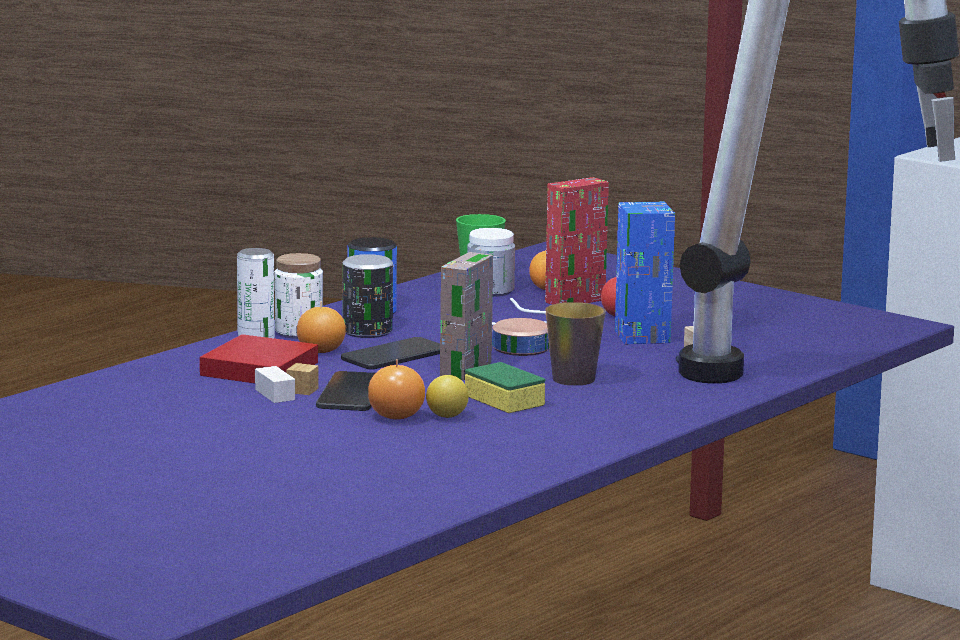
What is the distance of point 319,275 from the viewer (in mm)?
3860

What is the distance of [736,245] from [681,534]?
6.567 feet

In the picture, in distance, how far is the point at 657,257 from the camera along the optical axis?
12.592 feet

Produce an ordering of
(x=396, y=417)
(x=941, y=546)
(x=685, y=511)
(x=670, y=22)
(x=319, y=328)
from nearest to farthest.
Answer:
(x=396, y=417) < (x=319, y=328) < (x=941, y=546) < (x=685, y=511) < (x=670, y=22)

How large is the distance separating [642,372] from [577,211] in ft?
1.282

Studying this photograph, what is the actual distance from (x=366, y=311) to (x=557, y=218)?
1.167 feet

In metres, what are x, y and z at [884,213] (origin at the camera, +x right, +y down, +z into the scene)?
(0.906, -0.238, 5.916)

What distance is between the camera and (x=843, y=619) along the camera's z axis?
5.133 metres

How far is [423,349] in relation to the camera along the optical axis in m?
3.798

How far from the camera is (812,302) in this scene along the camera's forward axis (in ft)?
13.475

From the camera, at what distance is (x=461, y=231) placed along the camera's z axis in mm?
4176

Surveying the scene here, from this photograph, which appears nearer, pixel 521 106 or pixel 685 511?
pixel 685 511

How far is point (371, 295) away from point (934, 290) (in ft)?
5.221

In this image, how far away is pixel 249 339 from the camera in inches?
148.16

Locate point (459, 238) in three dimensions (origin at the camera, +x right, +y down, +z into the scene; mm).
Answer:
(-32, -129, 4188)

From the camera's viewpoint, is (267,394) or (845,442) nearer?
(267,394)

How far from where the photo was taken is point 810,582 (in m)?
5.320
